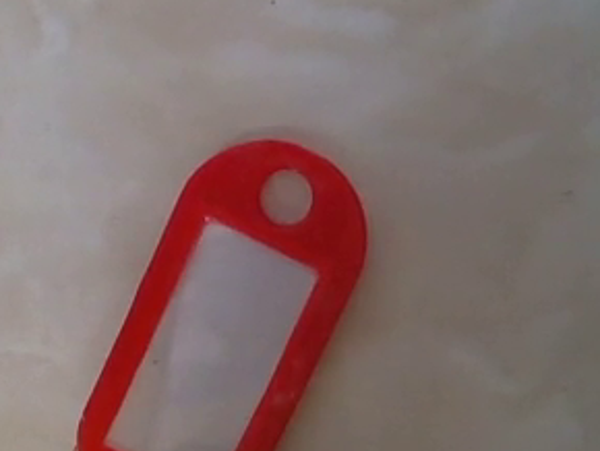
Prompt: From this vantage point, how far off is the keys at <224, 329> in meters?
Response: Approx. 0.095 meters

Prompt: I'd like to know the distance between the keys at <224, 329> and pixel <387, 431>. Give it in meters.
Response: Approx. 0.022 meters

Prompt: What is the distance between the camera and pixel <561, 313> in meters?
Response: Approx. 0.088 meters

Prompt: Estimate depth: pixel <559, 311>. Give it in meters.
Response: Approx. 0.088 meters

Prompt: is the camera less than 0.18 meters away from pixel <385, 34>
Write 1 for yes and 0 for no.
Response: 1

